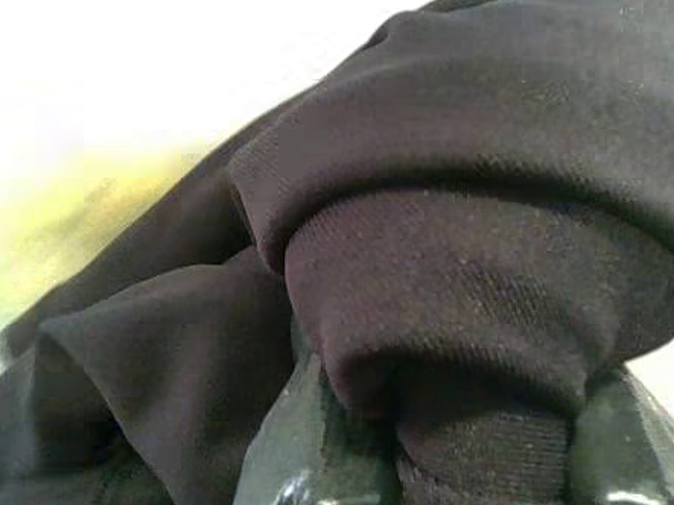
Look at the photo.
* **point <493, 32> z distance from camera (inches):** 2.8
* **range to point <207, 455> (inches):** 4.1
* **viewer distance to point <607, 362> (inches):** 2.7
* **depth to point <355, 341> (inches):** 2.4
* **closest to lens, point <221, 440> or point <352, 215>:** point <352, 215>
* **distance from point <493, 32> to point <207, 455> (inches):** 3.1
